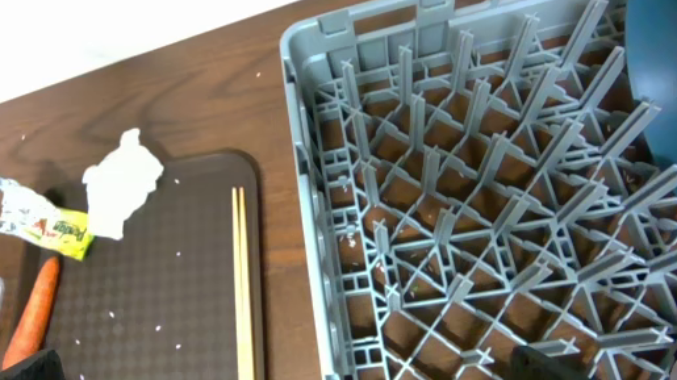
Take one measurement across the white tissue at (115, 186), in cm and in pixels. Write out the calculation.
Real size ≈ 11.6 cm
Opposite edges: (88, 227), (143, 147)
Size in the image = √((143 - 88)² + (227 - 147)²) = 97 px
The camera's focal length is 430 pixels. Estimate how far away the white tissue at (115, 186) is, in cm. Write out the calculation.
Distance from the camera = focal length · real size / size in the image = 430 · 11.6 / 97 = 51.4 cm
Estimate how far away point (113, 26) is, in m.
0.544
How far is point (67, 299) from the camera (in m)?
0.489
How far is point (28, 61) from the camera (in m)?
0.571
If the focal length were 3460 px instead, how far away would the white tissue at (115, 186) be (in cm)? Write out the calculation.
Distance from the camera = focal length · real size / size in the image = 3460 · 11.6 / 97 = 413.8 cm
